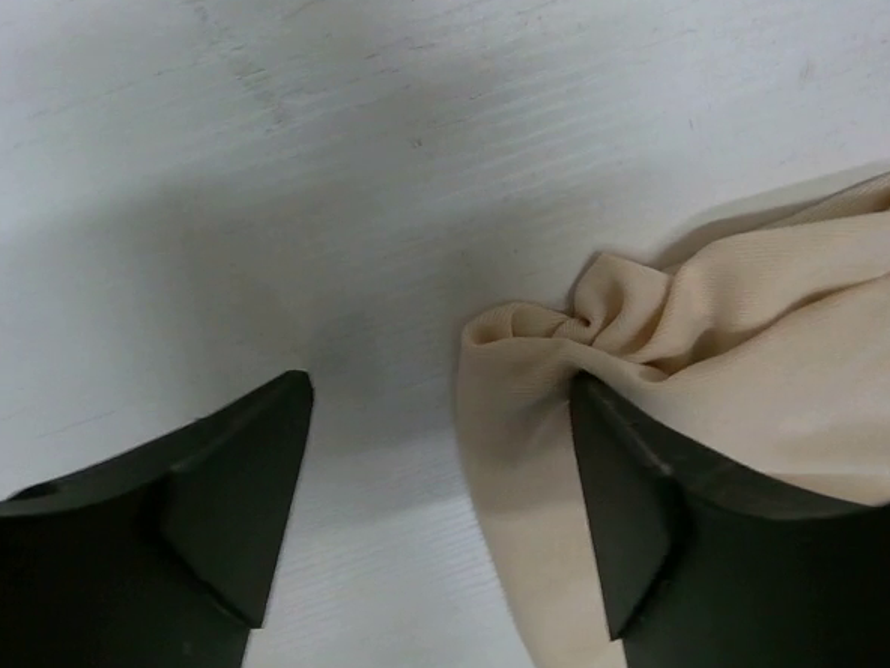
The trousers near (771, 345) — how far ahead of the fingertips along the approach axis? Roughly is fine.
7 mm
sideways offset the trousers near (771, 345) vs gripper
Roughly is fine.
Right by 83 mm
